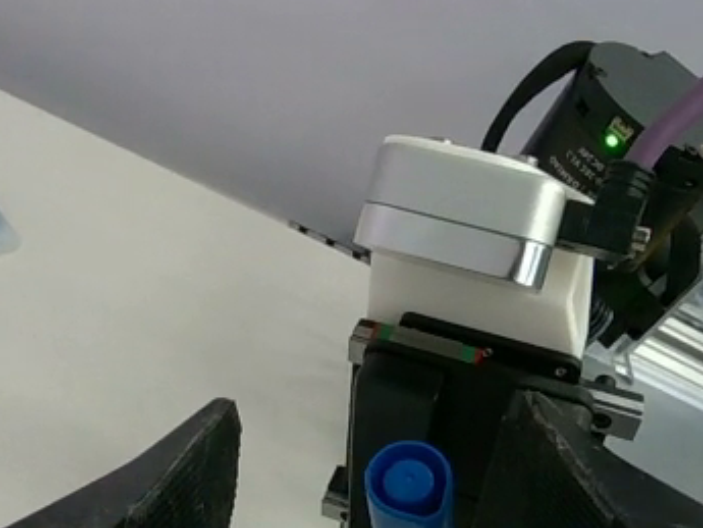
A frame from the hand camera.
Input: Which is the more distant of the spot at [70, 88] and the spot at [263, 490]?
a. the spot at [70, 88]
b. the spot at [263, 490]
Output: a
Input: Is the spot at [695, 453] in excess of 200cm from the lens?
a. Yes
b. No
Output: b
Input: Please identify which of the spot at [33, 188] and the spot at [80, 361] is nearest the camera.
a. the spot at [33, 188]
b. the spot at [80, 361]
Output: b
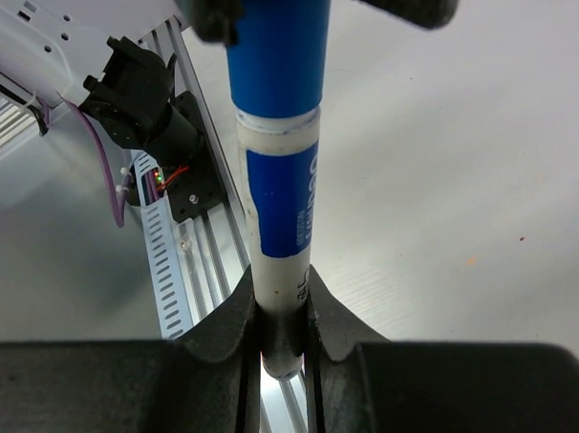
Input: Which is the more distant of the spot at [126, 317] and the spot at [136, 152]?
a. the spot at [136, 152]
b. the spot at [126, 317]
Output: a
Input: Is the spot at [372, 49] in excess of 70cm from the lens?
a. Yes
b. No
Output: b
Input: Please identify which of the spot at [35, 228] and the spot at [466, 165] is nearest the camera.
a. the spot at [466, 165]
b. the spot at [35, 228]
Output: a
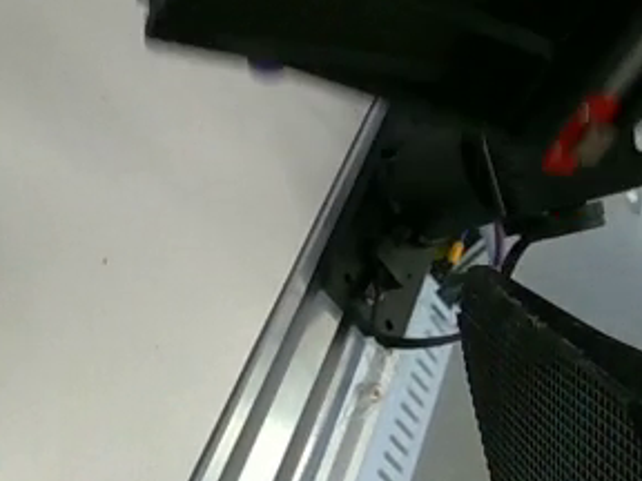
Input: Which is the more distant of the spot at [409, 83] and the spot at [172, 268]?
a. the spot at [409, 83]
b. the spot at [172, 268]
Output: b
Input: Is the spot at [607, 188] in excess of 57cm from the lens?
a. Yes
b. No
Output: b
Input: Please identify which of the spot at [30, 143] and the spot at [574, 194] is nearest the camera.
a. the spot at [574, 194]
b. the spot at [30, 143]
Output: b
